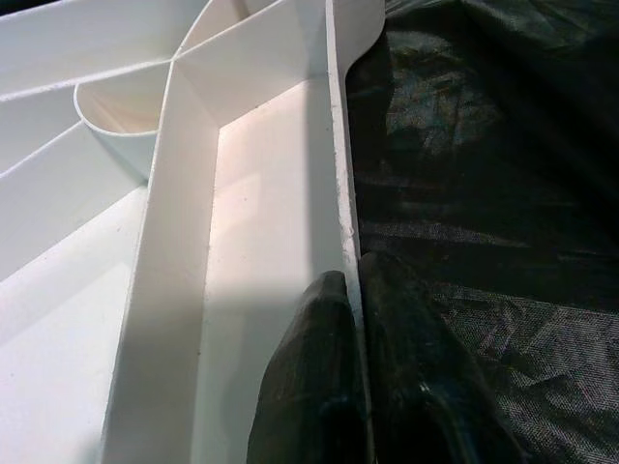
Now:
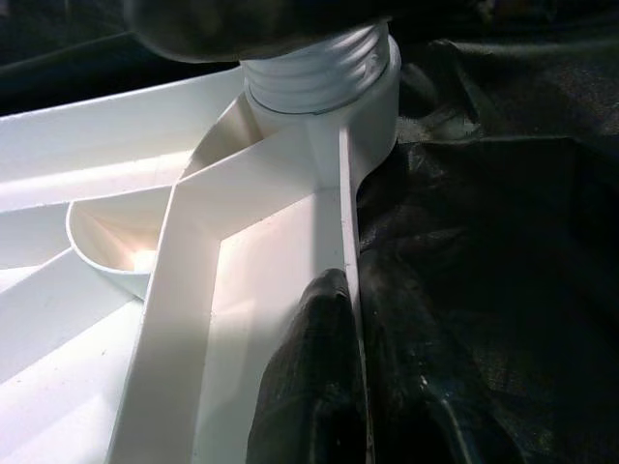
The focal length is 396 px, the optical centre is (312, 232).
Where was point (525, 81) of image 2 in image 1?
out of view
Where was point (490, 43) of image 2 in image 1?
out of view
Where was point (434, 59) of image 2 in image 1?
out of view
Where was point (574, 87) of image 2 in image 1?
out of view
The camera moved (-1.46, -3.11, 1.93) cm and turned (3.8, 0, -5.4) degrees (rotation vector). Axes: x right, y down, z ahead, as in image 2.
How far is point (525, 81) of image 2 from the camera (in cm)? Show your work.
In image 1: out of view, so can't triangulate
Estimated depth ≈ 17.0 cm
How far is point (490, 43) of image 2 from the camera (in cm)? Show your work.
In image 1: out of view, so can't triangulate
Estimated depth ≈ 18.3 cm
